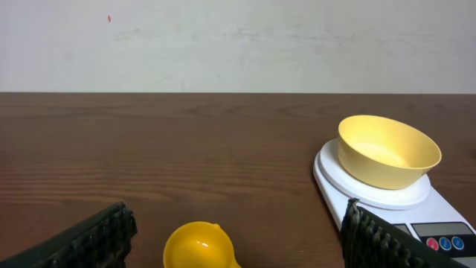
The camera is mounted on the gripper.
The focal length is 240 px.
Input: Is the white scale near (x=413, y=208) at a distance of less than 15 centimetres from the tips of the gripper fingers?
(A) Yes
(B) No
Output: (B)
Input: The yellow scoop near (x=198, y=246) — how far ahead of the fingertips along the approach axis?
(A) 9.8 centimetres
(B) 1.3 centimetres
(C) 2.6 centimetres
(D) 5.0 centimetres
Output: (A)
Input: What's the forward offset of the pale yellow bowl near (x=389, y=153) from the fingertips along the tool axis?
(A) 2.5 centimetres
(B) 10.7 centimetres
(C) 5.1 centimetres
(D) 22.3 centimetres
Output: (D)
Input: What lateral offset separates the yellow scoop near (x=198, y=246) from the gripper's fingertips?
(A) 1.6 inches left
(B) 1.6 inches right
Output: (A)
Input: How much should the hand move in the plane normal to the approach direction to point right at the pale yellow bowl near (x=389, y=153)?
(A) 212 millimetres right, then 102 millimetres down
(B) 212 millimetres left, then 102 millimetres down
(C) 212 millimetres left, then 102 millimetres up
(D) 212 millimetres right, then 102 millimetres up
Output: (A)
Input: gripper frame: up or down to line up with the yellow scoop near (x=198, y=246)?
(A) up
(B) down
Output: (B)
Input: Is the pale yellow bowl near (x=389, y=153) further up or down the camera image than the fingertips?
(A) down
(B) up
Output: (B)
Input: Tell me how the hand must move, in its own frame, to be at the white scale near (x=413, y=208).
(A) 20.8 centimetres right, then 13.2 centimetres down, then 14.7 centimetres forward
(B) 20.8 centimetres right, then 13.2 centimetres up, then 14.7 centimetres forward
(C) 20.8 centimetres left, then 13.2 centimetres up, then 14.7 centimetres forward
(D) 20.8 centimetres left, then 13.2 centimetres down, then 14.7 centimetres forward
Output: (A)
